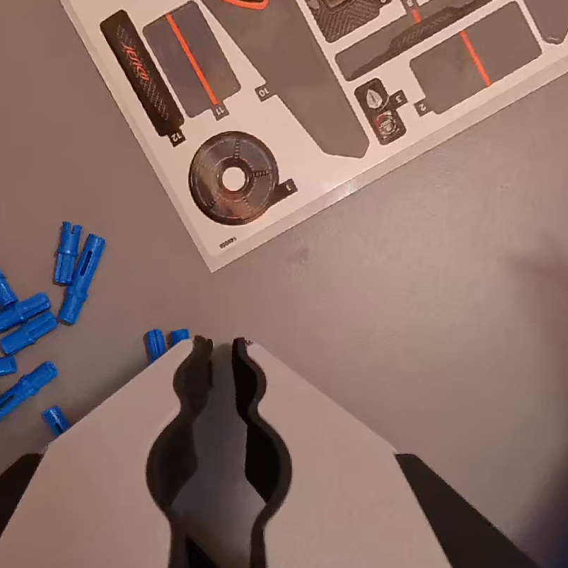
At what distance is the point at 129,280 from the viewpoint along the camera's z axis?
6.13 inches

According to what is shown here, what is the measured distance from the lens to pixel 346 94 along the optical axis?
6.63 inches

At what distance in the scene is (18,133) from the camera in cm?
15.5

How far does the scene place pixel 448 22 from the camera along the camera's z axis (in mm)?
174

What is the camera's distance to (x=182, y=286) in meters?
0.158

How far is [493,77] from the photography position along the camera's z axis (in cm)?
17.4

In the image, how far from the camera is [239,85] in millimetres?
164

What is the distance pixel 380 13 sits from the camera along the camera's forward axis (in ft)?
0.564

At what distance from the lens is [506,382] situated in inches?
6.59
